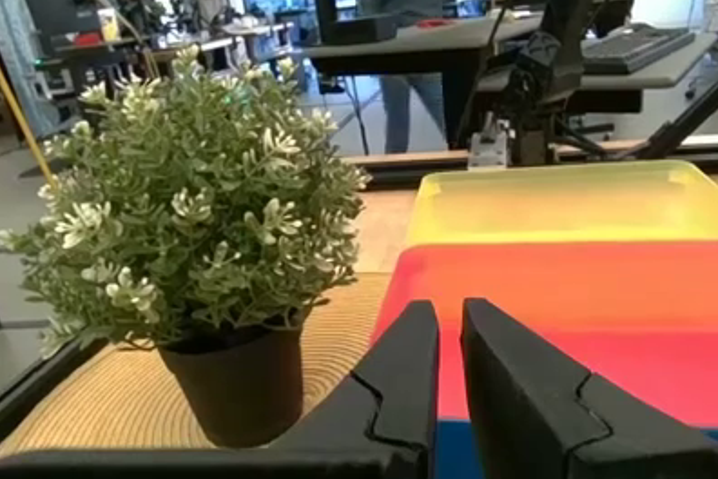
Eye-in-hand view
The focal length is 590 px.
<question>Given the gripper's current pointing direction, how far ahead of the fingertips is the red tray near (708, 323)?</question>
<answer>About 0.256 meters along the axis.</answer>
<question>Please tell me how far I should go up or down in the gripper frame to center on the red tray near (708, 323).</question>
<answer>It's 0.151 meters down.</answer>
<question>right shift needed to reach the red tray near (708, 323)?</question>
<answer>yep</answer>
